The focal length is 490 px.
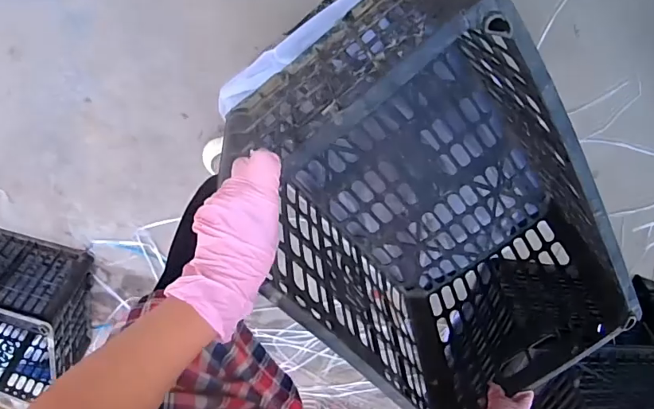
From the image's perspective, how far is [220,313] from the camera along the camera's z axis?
35.8 centimetres

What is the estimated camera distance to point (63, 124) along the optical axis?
3.118 feet

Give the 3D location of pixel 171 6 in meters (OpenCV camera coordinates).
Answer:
(-0.278, -0.373, 0.826)

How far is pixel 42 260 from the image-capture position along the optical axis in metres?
1.072

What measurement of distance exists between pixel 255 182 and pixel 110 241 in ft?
2.988

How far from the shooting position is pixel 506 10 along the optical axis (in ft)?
1.134

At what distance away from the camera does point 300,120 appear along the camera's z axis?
25.95 inches

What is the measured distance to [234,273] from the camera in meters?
0.372

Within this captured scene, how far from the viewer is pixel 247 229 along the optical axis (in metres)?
0.384

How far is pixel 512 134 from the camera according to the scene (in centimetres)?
70.7

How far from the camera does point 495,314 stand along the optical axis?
0.720m

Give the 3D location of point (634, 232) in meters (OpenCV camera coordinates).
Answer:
(0.892, 0.079, 1.200)

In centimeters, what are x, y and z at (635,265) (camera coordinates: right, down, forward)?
(95.0, 18.0, 126.0)
